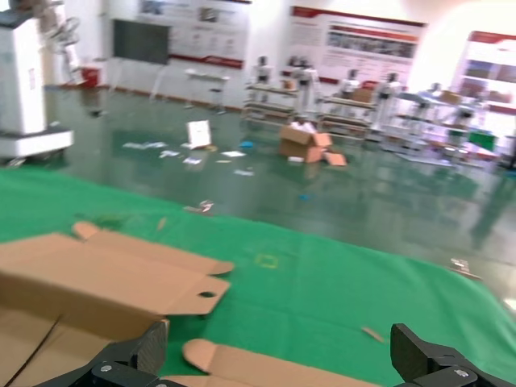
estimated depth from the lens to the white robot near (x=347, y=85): 5.58 m
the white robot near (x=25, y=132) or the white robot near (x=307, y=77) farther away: the white robot near (x=307, y=77)
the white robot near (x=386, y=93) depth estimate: 5.42 m
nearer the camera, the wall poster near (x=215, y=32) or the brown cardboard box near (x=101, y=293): the brown cardboard box
